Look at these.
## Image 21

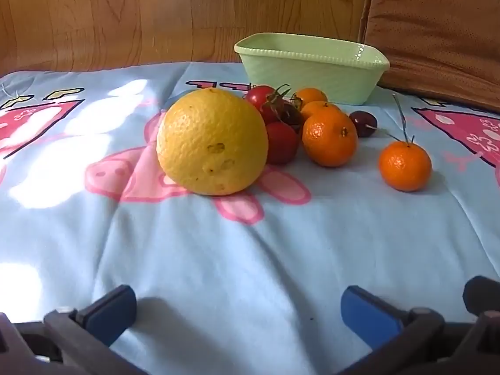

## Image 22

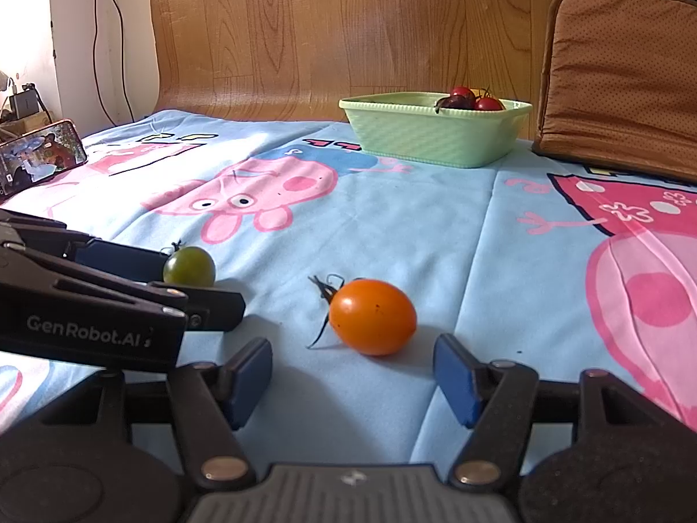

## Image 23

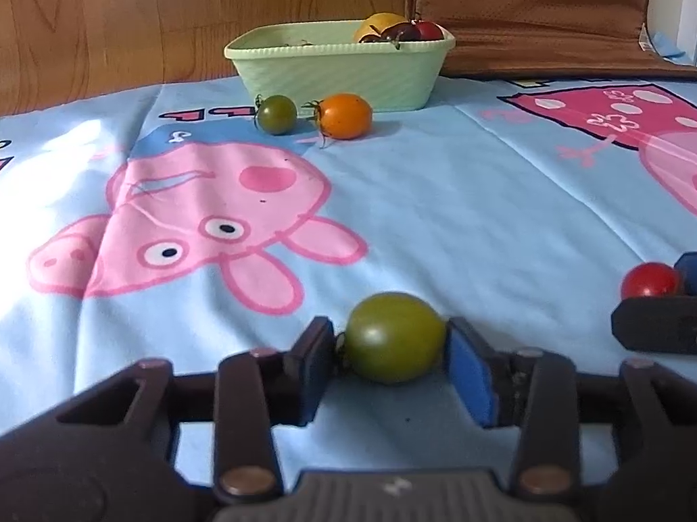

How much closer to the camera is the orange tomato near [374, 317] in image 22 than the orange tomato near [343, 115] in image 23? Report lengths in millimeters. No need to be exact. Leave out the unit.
148
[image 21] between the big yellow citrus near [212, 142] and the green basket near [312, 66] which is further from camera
green basket
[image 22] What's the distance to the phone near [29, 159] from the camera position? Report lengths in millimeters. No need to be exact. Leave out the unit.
418
